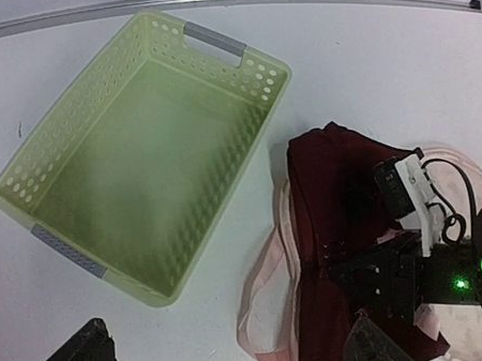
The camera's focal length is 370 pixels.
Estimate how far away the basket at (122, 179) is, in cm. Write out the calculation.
Actual size ≈ 21.7 cm
Edges: (58, 100), (231, 192)
Size in the image = √((231 − 58)² + (192 − 100)²) = 196 px
Distance = focal length × actual size ÷ size in the image = 370 × 21.7 ÷ 196 = 41.0 cm
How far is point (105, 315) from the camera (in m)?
0.34
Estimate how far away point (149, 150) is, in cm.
42.8
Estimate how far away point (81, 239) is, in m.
0.37
